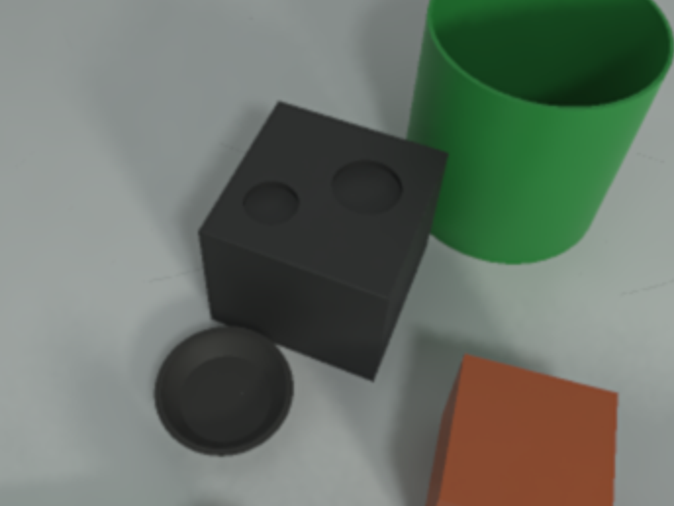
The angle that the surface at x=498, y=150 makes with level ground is 90 deg.
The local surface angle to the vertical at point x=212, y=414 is 90 deg.
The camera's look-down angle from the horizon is 55 deg.
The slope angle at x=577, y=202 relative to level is 89 deg.
